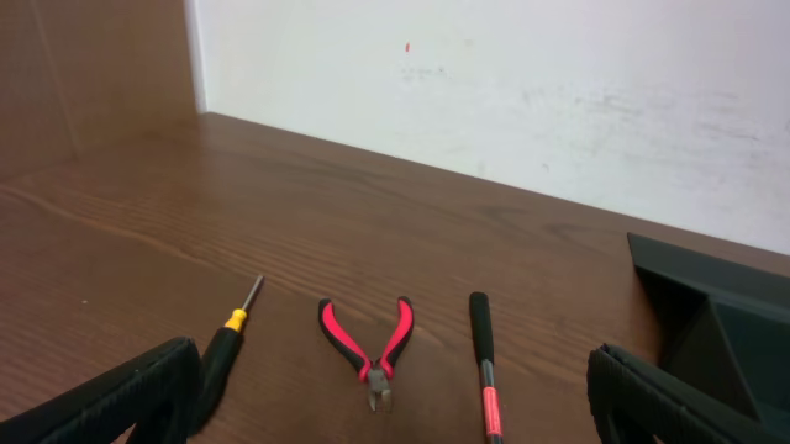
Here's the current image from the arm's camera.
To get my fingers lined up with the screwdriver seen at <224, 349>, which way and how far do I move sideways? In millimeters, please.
Left by 122 mm
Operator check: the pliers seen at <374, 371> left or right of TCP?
Left
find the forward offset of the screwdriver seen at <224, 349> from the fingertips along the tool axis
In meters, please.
Roughly 0.142 m
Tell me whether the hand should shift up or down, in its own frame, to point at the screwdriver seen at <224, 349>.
Down
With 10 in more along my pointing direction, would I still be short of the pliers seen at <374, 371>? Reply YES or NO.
NO
